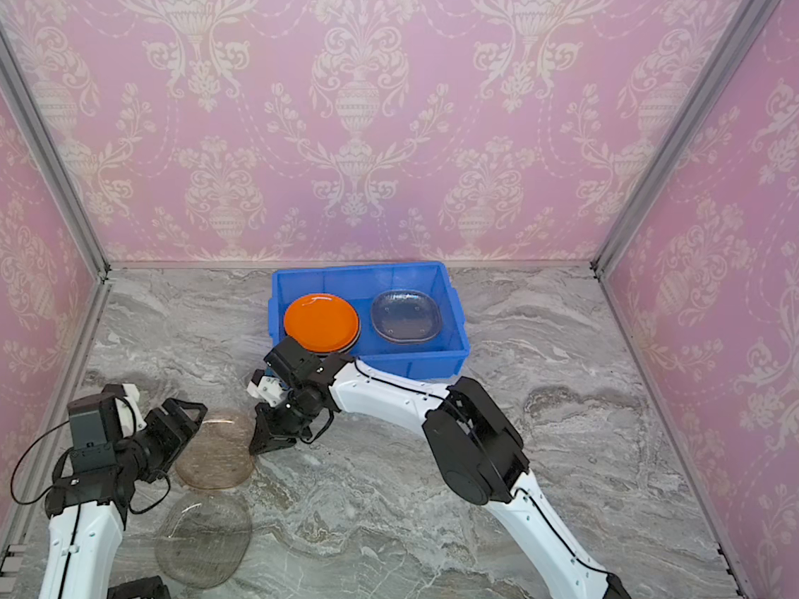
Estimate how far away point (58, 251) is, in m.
1.11
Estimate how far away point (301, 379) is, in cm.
81.7
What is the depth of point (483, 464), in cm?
60.8
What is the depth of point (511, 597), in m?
0.79
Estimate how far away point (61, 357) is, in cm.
112.2
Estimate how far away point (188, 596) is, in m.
0.80
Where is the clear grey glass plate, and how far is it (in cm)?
(204, 542), 84.6 cm
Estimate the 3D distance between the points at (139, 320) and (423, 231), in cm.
66.5
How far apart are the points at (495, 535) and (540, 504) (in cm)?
24.9
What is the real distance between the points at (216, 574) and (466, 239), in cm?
86.7
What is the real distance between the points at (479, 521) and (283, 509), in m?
0.33
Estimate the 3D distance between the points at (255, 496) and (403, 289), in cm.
53.4
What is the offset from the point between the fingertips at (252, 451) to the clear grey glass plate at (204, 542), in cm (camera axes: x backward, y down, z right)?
9.0, 12.4, -6.5
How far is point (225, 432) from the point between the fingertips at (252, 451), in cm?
6.9
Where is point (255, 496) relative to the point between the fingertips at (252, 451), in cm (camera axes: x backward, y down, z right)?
4.4, 6.5, 1.2
